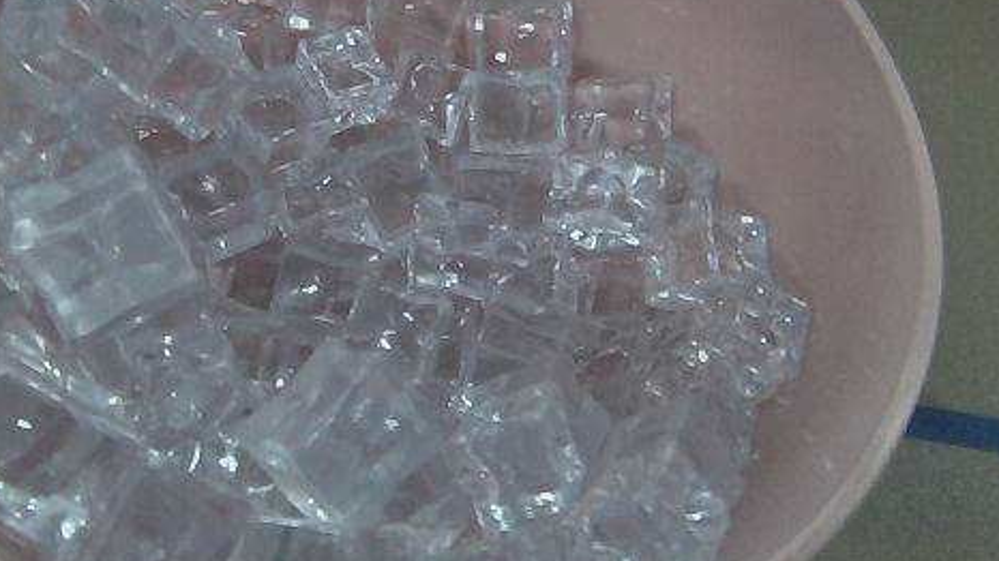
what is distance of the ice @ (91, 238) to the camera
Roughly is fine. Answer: Estimated at 17 centimetres.
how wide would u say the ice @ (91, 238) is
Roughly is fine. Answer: I'd say 3 centimetres.
